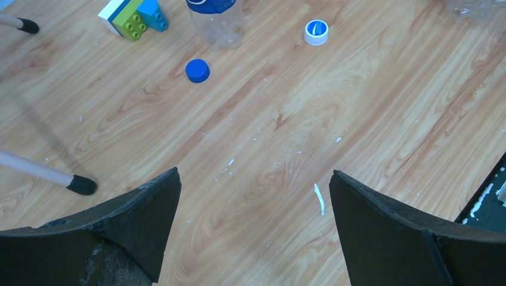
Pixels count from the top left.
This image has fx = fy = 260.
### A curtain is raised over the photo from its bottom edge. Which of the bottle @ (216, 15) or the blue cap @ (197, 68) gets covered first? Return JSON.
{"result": "the blue cap"}

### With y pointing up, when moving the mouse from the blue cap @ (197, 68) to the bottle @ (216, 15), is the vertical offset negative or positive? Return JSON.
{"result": "positive"}

